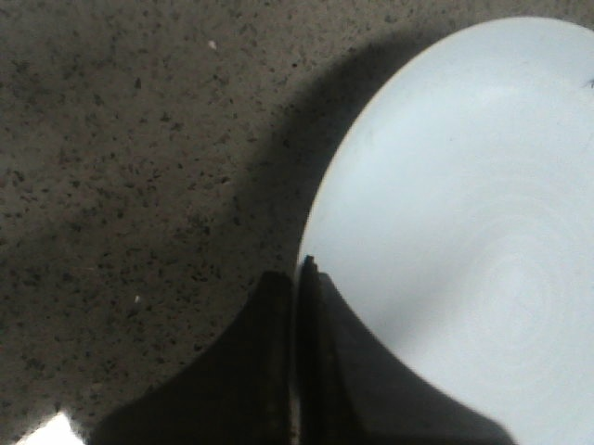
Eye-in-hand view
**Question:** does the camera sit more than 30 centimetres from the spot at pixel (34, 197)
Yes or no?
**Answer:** No.

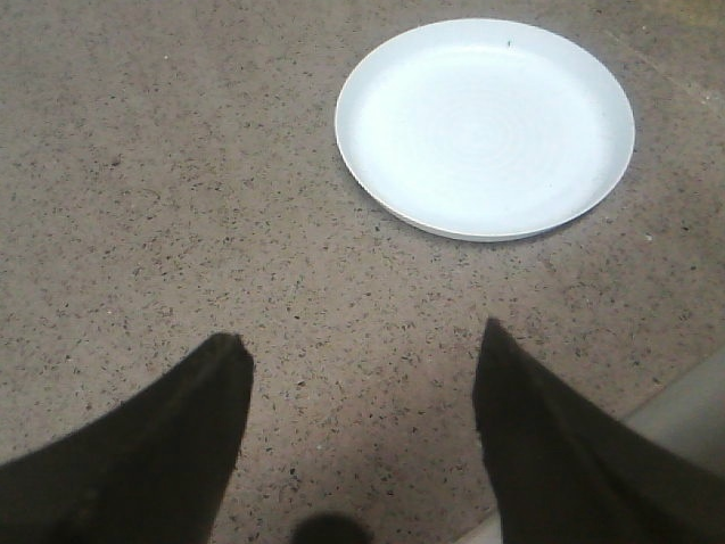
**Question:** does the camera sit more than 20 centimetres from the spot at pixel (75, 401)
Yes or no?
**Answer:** Yes.

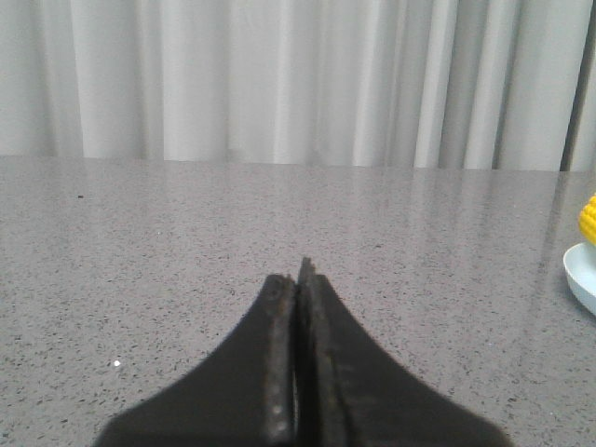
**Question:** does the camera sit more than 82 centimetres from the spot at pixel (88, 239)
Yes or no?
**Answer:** No.

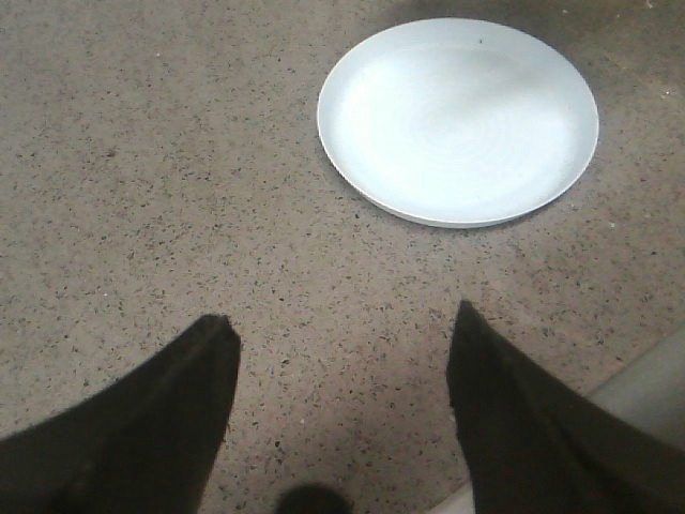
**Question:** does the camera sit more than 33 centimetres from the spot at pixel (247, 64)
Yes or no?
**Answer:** Yes.

